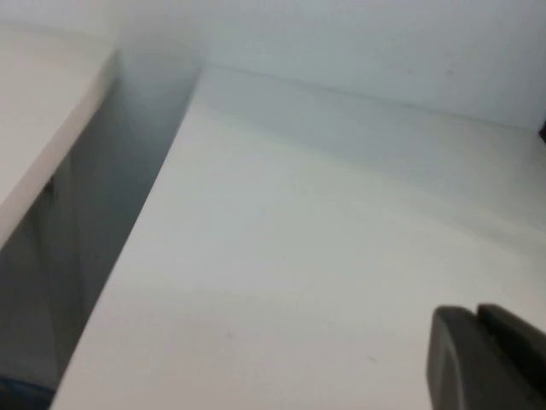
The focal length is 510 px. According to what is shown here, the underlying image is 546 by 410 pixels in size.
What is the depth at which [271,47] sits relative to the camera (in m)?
0.56

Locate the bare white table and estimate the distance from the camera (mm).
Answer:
[299, 257], 360 mm

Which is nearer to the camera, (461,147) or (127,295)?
(127,295)

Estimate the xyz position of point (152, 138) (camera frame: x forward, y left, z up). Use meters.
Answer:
(0.632, 0.144, 0.089)

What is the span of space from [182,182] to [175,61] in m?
0.22

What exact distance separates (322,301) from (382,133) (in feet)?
0.86

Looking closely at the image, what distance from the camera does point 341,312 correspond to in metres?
0.33

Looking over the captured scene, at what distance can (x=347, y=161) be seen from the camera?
482mm

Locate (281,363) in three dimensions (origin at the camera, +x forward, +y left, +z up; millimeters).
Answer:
(287, -6, -84)

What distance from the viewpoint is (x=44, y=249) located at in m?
0.64

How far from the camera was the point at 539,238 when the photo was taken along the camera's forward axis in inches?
16.96

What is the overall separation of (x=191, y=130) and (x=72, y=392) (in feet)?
0.91

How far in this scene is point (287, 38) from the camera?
54.8 cm

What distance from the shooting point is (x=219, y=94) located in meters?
0.54

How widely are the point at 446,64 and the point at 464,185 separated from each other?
0.16m

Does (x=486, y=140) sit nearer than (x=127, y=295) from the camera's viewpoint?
No

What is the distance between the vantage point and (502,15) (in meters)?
0.53

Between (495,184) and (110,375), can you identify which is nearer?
(110,375)
